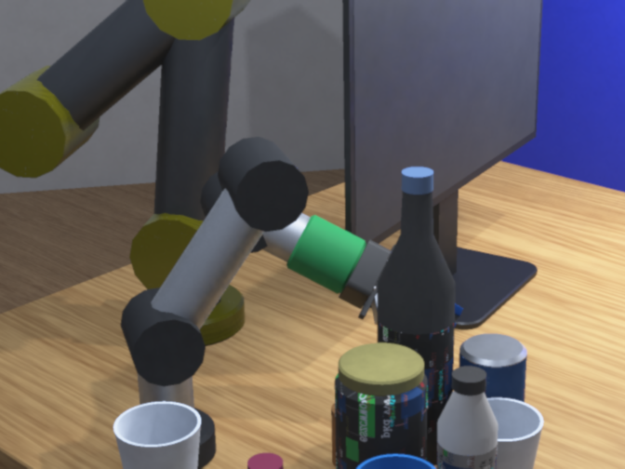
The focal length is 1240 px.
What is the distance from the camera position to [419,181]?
115.1cm

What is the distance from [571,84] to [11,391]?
1031 mm

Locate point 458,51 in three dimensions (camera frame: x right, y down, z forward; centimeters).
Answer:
(18.0, -22.4, 151.9)

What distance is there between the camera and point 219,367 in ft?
4.755

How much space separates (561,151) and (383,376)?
1019mm

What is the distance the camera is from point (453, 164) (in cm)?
156.6

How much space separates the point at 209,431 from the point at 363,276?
0.223 metres

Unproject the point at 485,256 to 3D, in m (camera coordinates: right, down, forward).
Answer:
(0.238, 0.030, 1.711)

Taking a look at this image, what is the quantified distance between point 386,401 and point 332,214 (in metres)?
0.823

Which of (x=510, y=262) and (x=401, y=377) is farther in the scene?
(x=510, y=262)

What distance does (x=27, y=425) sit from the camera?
1.335 m

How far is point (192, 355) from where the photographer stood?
1197mm

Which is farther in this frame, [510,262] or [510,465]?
[510,262]

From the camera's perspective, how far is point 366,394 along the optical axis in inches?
43.25

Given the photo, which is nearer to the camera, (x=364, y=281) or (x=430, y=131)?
(x=364, y=281)

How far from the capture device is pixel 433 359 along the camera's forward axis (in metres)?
1.199

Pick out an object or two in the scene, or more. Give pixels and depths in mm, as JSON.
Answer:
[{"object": "bottle", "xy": [467, 424], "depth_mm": 1076}, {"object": "monitor", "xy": [439, 118], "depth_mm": 1507}, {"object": "jar", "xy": [379, 404], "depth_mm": 1096}]

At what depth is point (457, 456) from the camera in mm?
1085
